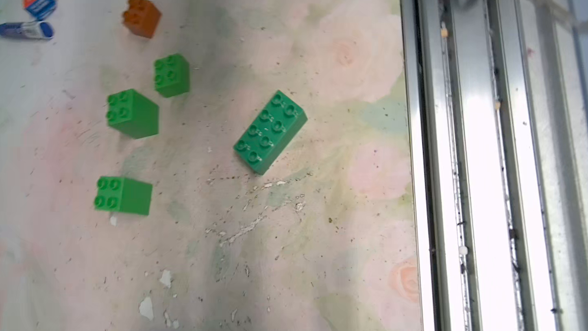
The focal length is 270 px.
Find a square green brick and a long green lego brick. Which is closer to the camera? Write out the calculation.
Square green brick: pixel (170, 80), depth: about 28.1 cm
Long green lego brick: pixel (282, 119), depth: about 23.3 cm
Depths: 23.3 < 28.1
Closer: long green lego brick
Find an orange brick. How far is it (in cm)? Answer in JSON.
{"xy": [140, 17], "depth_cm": 30.4}
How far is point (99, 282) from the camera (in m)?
0.295
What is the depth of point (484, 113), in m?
0.206
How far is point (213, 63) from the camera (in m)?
0.290
